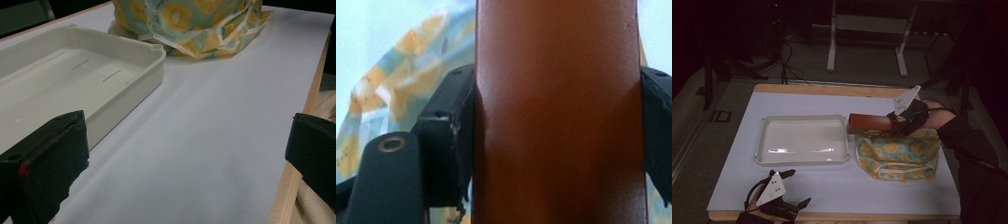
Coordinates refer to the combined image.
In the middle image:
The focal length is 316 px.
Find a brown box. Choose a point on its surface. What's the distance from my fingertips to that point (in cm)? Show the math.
Where the fingertips would meet: at (548, 93), depth ~ 11.2 cm
Brown box: at (553, 81), depth ~ 8.3 cm
Ahead = object depth - fingertip depth = 8.3 - 11.2 = -2.9 cm
Right of the fingertips ~ -0.1 cm
Down from the fingertips ~ -0.5 cm
Total distance = sqrt(ahead**2 + right**2 + down**2) = sqrt((-2.9)**2 + (-0.1)**2 + (-0.5)**2) = 2.9 cm
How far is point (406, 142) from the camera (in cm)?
6.6
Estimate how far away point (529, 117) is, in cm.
8.1
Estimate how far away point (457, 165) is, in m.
0.070
